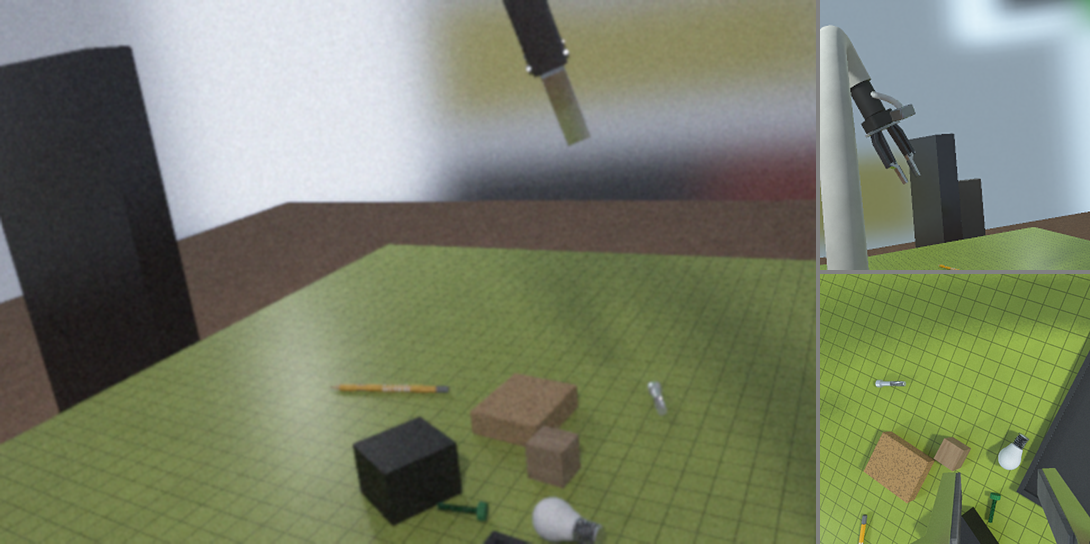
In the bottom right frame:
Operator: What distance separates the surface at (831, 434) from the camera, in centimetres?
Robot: That's 54 cm.
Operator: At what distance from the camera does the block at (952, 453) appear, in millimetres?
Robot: 425 mm, roughly.
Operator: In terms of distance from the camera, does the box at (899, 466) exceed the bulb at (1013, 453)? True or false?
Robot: true
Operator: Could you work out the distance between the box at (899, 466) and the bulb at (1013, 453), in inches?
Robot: Approximately 7 in.
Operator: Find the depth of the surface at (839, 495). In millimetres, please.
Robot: The surface at (839, 495) sits about 528 mm away.
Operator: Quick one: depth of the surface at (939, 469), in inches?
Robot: 18 in, roughly.
